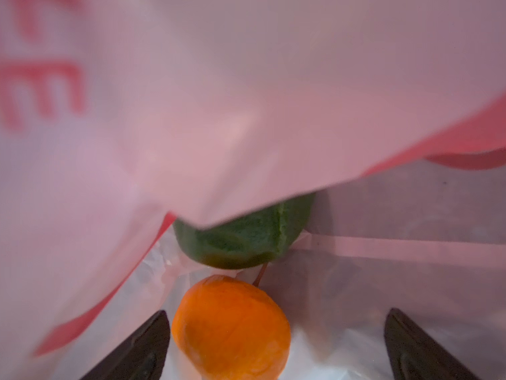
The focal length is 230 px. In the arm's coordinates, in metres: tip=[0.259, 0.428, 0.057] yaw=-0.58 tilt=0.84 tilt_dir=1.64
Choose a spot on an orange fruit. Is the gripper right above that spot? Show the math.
Orange fruit: at (231, 340)
Where the gripper would land: (311, 300)
Error right in the picture ≈ -0.019 m
Error up in the picture ≈ -0.009 m
Picture right, in the arm's axes = (cos(yaw), sin(yaw)) = (cos(-0.58), sin(-0.58)) = (0.836, -0.548)
Picture up, in the arm's axes = (-sin(yaw), cos(yaw)) = (0.548, 0.836)
Move = error right × picture right + error up × picture up = -0.019 × (0.836, -0.548) + (-0.009) × (0.548, 0.836) = (-0.021, 0.003) m
New position = tip + move = (0.259, 0.428) + (-0.021, 0.003) = (0.238, 0.431) m
Length of the move = √((-0.021)² + 0.003²) = 0.021 m
Lined up (within 0.02 m)? 0.021 ≥ 0.02, so no
